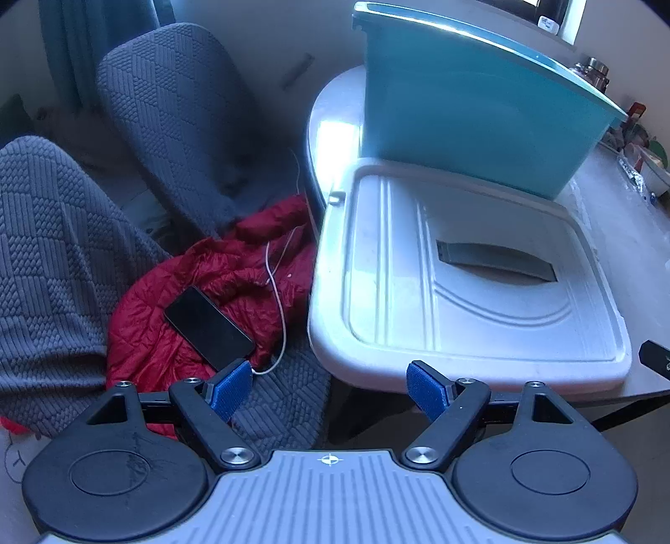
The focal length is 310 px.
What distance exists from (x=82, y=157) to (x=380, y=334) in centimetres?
117.6

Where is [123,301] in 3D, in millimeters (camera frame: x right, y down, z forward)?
(-367, 23, 467)

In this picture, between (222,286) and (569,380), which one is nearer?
(569,380)

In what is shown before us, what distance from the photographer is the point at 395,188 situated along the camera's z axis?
0.977ft

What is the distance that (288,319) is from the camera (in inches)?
20.23

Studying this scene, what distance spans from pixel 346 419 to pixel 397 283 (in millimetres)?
324

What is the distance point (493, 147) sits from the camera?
0.280 m

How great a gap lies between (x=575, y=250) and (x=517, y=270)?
0.399 ft

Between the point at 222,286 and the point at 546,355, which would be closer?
the point at 546,355

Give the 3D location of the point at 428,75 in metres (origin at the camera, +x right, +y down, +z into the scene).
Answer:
(0.087, -0.193, 0.228)

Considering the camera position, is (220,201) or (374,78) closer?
(374,78)

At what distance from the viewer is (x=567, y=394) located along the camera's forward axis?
19.0cm

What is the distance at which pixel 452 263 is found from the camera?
251 mm

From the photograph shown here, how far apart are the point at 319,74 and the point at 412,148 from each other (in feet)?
2.119

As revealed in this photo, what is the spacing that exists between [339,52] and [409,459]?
3.038 ft

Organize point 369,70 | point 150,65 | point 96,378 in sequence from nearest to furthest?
point 369,70 < point 96,378 < point 150,65

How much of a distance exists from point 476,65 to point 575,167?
18.9 centimetres

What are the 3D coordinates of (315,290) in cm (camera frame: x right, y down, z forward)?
(-1.2, 0.1, 22.4)

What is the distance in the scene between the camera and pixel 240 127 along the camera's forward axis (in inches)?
29.49

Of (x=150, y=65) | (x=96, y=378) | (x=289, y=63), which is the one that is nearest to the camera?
(x=96, y=378)

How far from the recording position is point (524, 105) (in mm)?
225

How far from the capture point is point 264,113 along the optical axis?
0.840 meters

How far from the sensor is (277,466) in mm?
57
